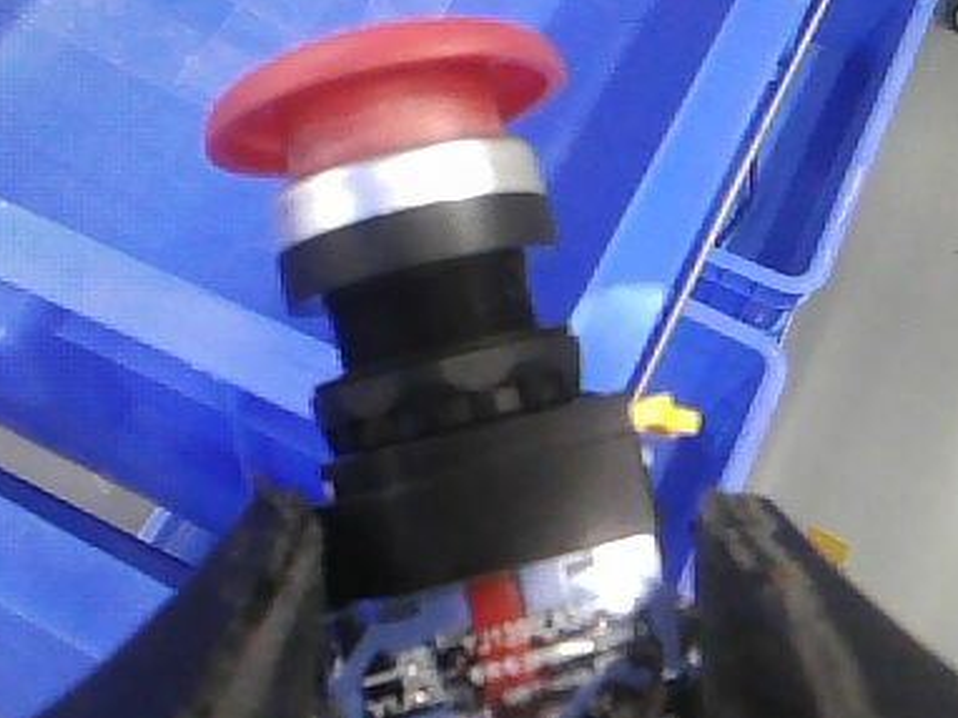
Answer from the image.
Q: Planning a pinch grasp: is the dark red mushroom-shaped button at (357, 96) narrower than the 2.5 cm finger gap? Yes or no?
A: Yes
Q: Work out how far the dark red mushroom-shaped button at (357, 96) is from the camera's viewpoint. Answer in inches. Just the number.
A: 4.7
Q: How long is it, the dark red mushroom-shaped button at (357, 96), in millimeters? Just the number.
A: 36
